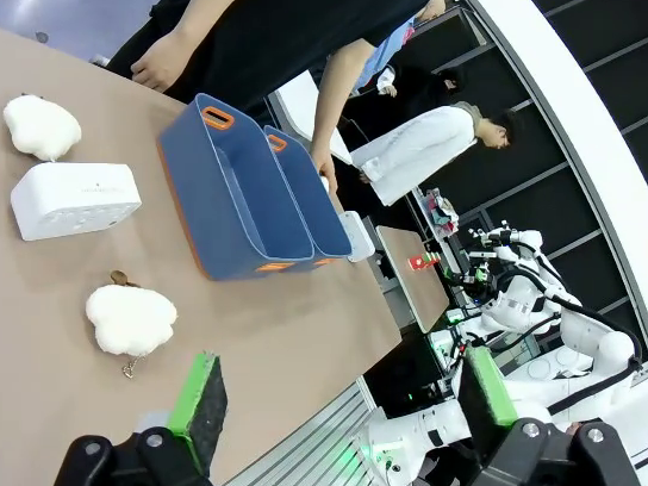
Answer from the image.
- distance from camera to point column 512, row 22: 3.696 metres.
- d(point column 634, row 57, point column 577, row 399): 4.014 metres.
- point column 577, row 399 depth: 0.772 metres.
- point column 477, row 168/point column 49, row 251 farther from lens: Point column 477, row 168.
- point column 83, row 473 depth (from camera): 0.079 metres.
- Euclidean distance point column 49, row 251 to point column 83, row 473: 0.364 metres.
